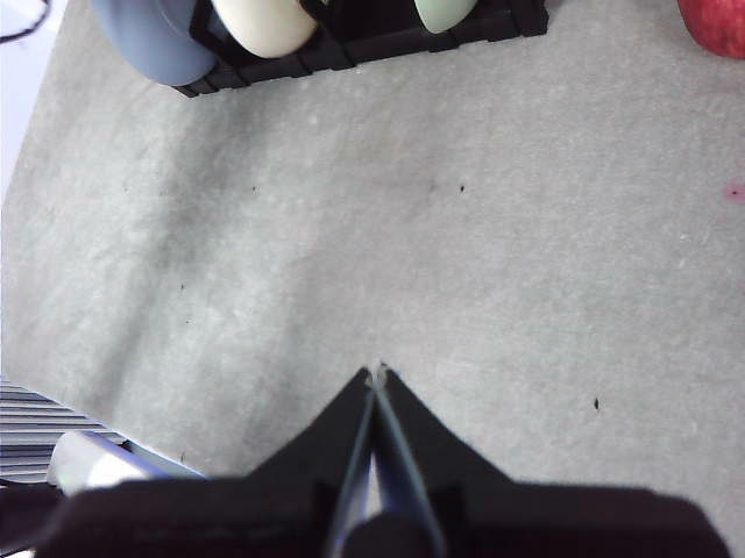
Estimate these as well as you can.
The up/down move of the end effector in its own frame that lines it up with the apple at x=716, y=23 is 10 cm up.
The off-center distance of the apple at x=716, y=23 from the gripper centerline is 17 cm to the right.
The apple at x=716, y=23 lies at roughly 26 cm from the camera.
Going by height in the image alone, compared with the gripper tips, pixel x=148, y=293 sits higher.
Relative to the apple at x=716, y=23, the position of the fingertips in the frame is lower.
